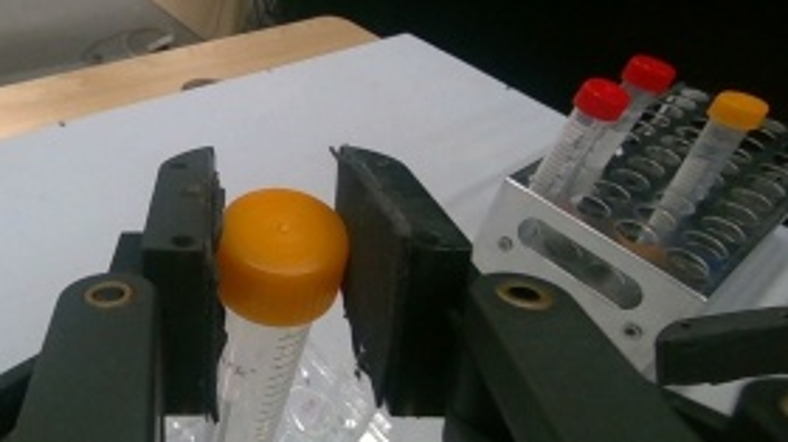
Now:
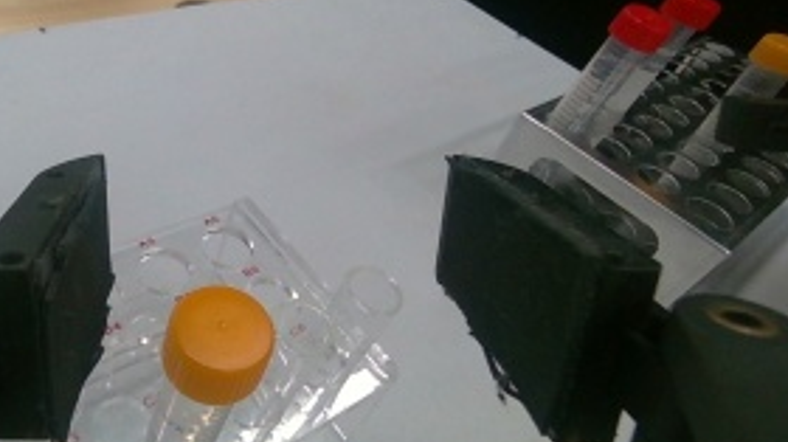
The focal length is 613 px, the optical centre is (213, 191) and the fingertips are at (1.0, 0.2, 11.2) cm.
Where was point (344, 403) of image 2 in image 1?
out of view
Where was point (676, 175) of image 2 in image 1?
[655, 228]
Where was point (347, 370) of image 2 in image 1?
[355, 438]
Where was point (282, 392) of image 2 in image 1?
out of view
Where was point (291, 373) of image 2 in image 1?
out of view
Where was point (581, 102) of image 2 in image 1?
[561, 162]
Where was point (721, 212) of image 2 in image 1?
[697, 260]
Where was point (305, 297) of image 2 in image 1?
[314, 373]
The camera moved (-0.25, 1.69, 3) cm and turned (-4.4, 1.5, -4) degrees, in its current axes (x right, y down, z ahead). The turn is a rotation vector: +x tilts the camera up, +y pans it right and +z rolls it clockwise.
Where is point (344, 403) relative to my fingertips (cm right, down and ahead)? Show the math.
Match in image 1: out of view, so can't triangulate
Depth by eye ≈ 16.8 cm
Right of the camera = (x - centre x) * depth / focal length = (344 - 213) * 16.8 / 613 = 3.6 cm
Down from the camera = (y - centre y) * depth / focal length = (403 - 191) * 16.8 / 613 = 5.8 cm
From the fingertips = (right, down, depth) - fingertips = (3.6, 5.8, 16.8) - (1.0, 0.2, 11.2) = (2.6, 5.6, 5.6) cm
Between the fingers? no
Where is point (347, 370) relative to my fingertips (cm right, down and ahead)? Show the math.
Match in image 1: (355, 438)
Lens distortion: small
Corrected for the turn = (355, 438) rotated by (4.4, -1.5, 4) degrees = (319, 392)
Parallax in x = 319 - 347 = -28 px
Pixels from centre = 319 - 213 = 106 px
Depth = (focal length * move right - pixels from centre * move ahead) / parallax = (613 * (-0.25) - 106 * 3) / (-28) = (-153.25 - 318) / (-28) = -471.25 / (-28) = 16.8 cm
Right of the camera = (x - centre x) * depth / focal length = (347 - 213) * 16.8 / 613 = 3.7 cm
Down from the camera = (y - centre y) * depth / focal length = (370 - 191) * 16.8 / 613 = 4.9 cm
From the fingertips = (right, down, depth) - fingertips = (3.7, 4.9, 16.8) - (1.0, 0.2, 11.2) = (2.7, 4.7, 5.6) cm
Between the fingers? no
